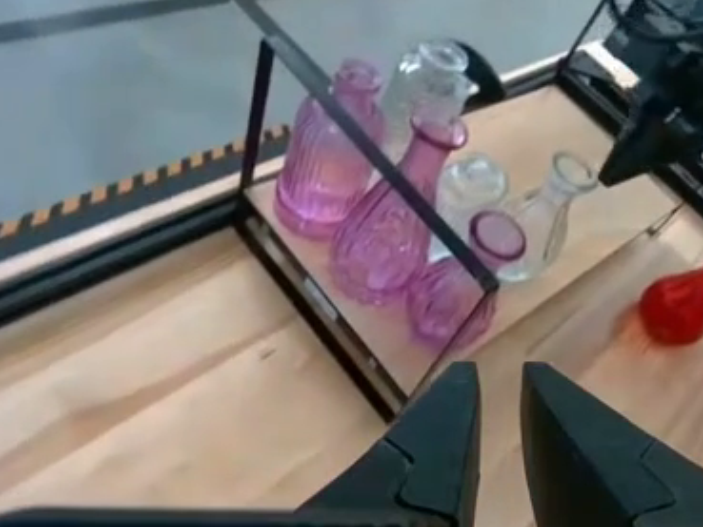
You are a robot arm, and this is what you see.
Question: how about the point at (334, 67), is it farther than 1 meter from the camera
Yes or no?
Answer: Yes.

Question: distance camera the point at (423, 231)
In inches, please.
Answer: 15.6 inches.

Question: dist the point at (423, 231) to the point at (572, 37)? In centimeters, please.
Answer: 274.9 centimeters.

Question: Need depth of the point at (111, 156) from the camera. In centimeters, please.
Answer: 162.6 centimeters.

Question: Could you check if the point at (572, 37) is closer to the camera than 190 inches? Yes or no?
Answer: Yes.

